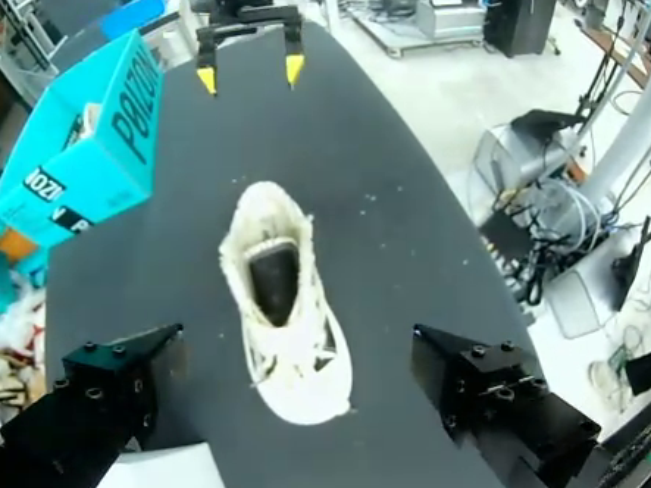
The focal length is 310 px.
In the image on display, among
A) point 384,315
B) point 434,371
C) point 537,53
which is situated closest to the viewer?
point 434,371

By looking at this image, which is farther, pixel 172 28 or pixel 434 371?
pixel 172 28

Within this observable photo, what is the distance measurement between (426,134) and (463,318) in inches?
49.27

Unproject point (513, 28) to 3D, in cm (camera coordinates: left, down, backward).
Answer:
(-128.9, -138.1, -139.8)

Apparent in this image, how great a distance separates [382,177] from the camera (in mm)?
397

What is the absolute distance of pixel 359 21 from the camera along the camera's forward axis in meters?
1.800

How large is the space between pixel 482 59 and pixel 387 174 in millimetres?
1909

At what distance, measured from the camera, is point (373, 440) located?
26.9 cm

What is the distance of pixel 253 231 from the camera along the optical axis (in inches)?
13.62

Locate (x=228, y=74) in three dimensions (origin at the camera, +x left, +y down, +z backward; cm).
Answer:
(19.8, -35.4, -55.5)

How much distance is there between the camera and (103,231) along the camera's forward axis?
423 mm

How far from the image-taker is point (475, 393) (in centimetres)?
7.2

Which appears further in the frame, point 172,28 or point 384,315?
point 172,28

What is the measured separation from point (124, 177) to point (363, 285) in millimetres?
363

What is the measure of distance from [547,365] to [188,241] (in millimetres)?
1111

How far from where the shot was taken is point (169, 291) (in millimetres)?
365

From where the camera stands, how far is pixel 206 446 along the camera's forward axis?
0.906ft

